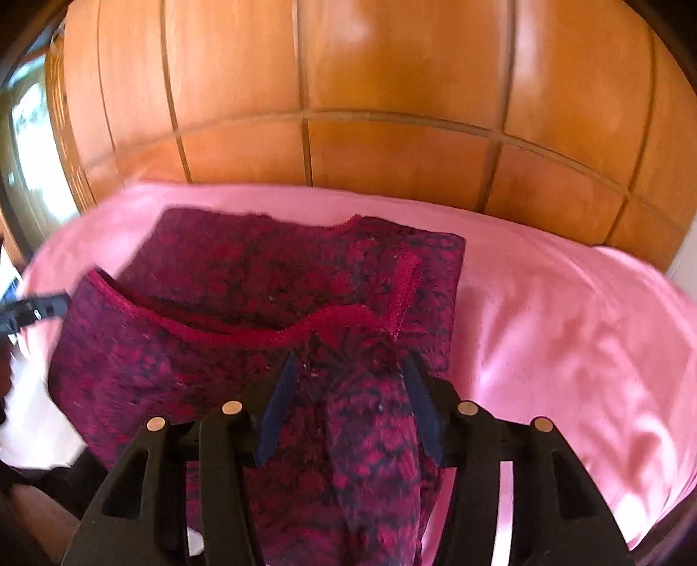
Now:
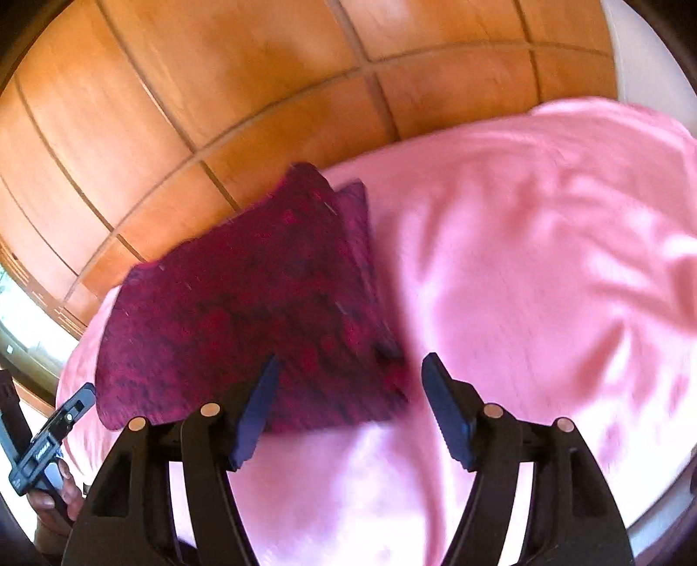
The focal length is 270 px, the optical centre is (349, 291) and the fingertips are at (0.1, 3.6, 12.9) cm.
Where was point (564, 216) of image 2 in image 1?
[588, 363]
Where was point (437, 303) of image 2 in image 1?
[487, 391]
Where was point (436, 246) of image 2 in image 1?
[500, 343]
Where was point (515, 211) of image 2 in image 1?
[559, 341]
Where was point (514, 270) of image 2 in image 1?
[541, 388]
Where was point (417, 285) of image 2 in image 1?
[481, 369]
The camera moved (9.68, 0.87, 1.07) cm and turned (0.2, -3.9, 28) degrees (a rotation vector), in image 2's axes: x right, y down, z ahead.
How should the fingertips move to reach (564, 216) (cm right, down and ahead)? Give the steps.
Same point in image 1: (588, 363)
Lens distortion: too large to triangulate
Depth ≈ 17.3 cm
Right of the camera ≈ 18.8 cm
Down from the camera ≈ -6.5 cm
From the fingertips = (right, down, depth) − fingertips = (18.8, -6.5, 17.3) − (0.1, 3.6, 12.9) = (18.7, -10.1, 4.4) cm
Is that point where the fingertips would close? no
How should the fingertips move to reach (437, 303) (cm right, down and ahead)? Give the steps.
Same point in image 1: (487, 391)
Lens distortion: too large to triangulate
Depth ≈ 18.1 cm
Right of the camera ≈ 6.1 cm
Down from the camera ≈ 0.9 cm
From the fingertips = (right, down, depth) − fingertips = (6.1, 0.9, 18.1) − (0.1, 3.6, 12.9) = (6.0, -2.7, 5.2) cm
Is that point where the fingertips would close? no
